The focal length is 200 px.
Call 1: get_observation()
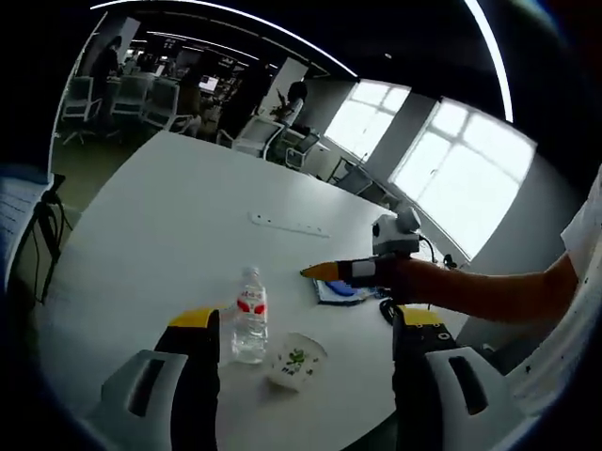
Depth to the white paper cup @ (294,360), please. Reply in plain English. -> It's about 22.8cm away.
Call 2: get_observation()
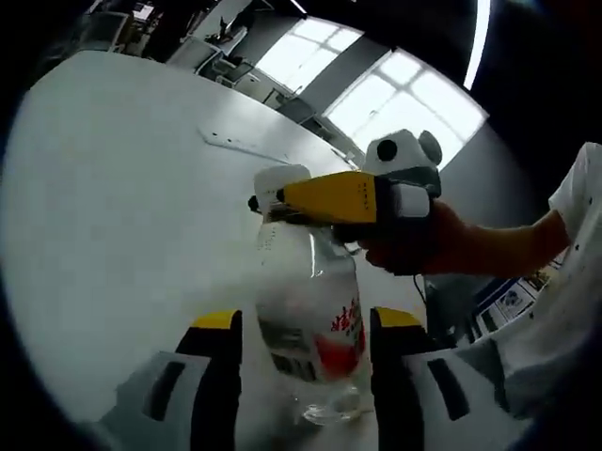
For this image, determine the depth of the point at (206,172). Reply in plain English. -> Approximately 23.0cm.
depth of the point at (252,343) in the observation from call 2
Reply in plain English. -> Close to 13.0cm.
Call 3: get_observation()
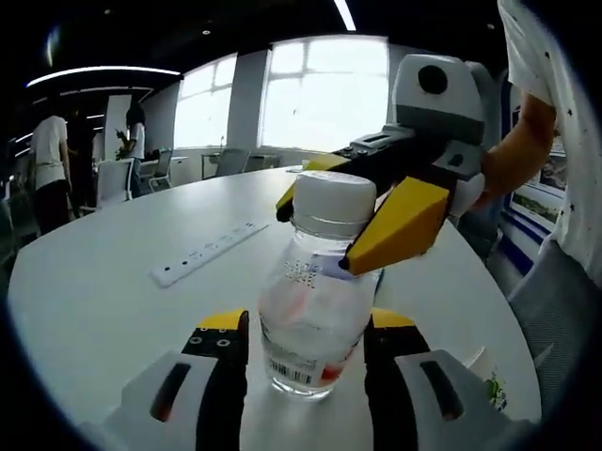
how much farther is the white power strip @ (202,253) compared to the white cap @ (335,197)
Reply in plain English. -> 25.4cm.
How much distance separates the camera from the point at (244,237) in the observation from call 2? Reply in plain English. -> Roughly 20.7cm.
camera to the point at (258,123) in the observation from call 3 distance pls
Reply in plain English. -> 258.5cm from the camera.
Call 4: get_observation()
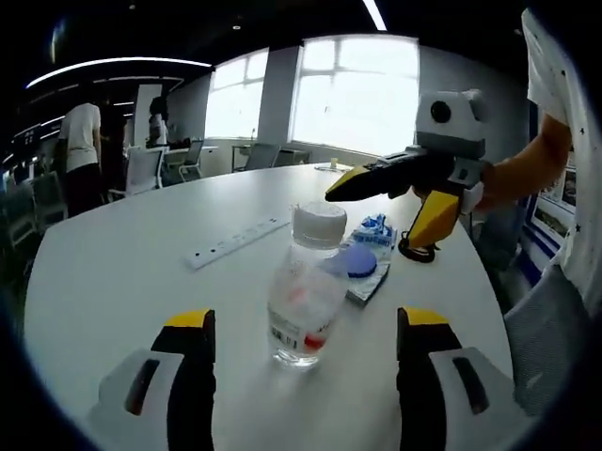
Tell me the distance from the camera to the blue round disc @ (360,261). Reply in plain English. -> The camera is 37.1cm from the blue round disc @ (360,261).
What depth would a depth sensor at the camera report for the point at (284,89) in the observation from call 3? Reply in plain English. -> Its depth is about 236.4cm.
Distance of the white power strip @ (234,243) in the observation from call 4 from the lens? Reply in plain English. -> That's 39.3cm.
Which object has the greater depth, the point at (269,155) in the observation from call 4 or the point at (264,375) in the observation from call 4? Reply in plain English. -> It's the point at (269,155) in the observation from call 4.
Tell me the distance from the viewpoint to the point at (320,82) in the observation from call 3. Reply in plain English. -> I'd estimate 216.0cm.
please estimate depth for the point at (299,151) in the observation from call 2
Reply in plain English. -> Somewhere near 65.4cm.
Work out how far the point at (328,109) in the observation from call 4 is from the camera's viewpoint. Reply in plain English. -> Close to 240.6cm.
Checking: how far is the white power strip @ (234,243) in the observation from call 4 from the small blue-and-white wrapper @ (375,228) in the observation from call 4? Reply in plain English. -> Approximately 32.7cm.
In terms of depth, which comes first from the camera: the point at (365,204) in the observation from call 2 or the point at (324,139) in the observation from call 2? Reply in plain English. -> The point at (365,204) in the observation from call 2.
